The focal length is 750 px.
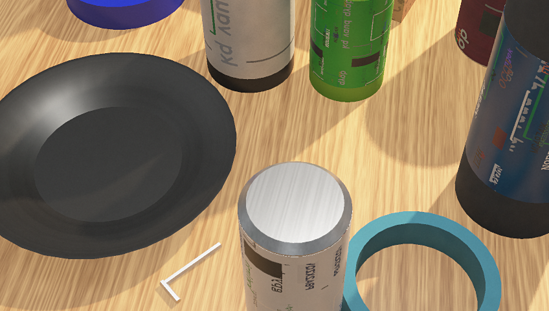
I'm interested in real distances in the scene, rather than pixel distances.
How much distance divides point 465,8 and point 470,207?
6.50 inches

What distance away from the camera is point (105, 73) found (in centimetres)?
56.4

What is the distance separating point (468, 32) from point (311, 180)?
0.278 meters

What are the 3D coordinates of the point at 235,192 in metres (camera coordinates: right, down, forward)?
(-0.026, 0.025, 0.512)

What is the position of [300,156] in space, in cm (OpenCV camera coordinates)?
(1.9, 0.1, 53.1)

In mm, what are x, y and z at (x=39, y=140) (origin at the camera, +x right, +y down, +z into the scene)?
(-168, -11, 537)

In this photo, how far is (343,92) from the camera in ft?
1.824

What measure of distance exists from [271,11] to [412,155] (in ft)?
0.462

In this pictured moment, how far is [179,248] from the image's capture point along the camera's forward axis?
1.590 ft

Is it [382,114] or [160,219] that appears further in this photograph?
[382,114]

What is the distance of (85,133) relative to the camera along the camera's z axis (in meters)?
0.542

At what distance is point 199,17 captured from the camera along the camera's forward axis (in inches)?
24.67

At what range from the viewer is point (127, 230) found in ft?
1.575

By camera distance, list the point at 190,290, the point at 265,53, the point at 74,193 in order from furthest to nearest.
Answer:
1. the point at 265,53
2. the point at 74,193
3. the point at 190,290

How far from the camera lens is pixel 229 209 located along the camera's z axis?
1.651ft

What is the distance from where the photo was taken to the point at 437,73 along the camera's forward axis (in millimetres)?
581

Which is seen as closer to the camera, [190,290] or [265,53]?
[190,290]

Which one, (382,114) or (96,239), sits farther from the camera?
(382,114)

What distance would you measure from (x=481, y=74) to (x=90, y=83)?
0.298 meters

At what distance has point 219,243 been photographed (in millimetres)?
482

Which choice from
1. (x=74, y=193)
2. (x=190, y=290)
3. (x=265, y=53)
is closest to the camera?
(x=190, y=290)

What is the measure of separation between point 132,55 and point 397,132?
0.678 ft

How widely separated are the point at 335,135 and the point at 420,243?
0.347 ft
